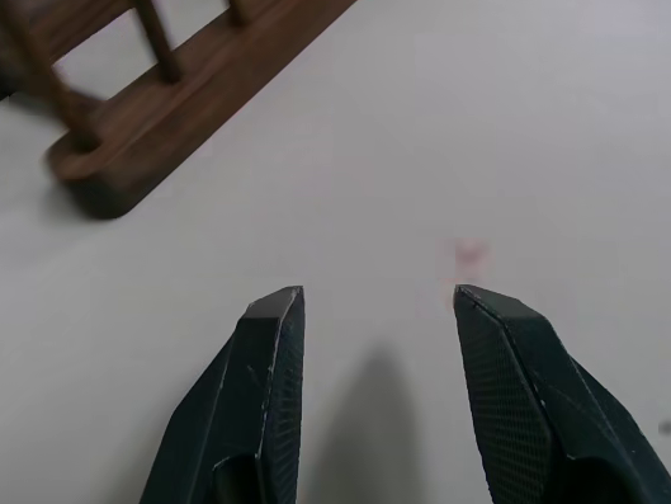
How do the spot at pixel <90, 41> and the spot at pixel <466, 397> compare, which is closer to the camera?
the spot at pixel <466, 397>
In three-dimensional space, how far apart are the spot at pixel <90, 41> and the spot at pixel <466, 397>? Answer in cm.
21.7 cm
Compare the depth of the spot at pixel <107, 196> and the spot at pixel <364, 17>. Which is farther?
the spot at pixel <364, 17>
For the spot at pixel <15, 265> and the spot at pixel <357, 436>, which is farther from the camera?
the spot at pixel <15, 265>
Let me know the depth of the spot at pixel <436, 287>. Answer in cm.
12.8 cm
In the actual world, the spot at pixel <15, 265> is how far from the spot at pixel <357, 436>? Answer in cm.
11.3 cm
